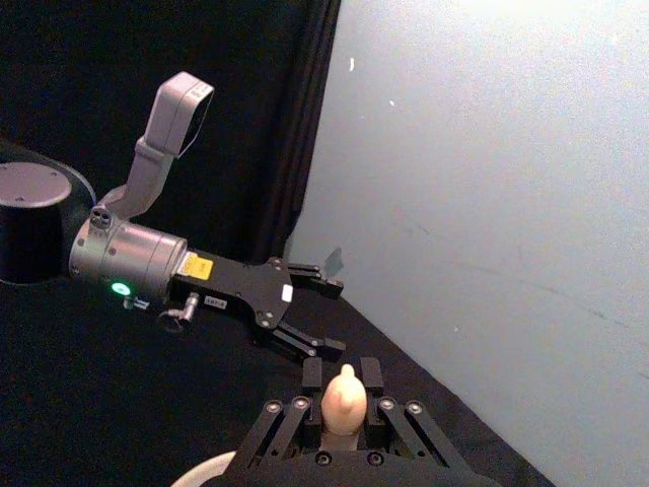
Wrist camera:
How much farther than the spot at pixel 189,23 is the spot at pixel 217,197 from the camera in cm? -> 14.0cm.
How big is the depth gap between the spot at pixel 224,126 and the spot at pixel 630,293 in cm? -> 54.2cm.
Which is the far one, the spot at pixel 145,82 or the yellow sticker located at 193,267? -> The spot at pixel 145,82.
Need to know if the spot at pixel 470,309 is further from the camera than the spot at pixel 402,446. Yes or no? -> Yes.
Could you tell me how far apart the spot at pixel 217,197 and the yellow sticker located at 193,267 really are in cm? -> 65.5cm.
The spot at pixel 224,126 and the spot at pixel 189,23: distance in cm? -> 21.3cm.
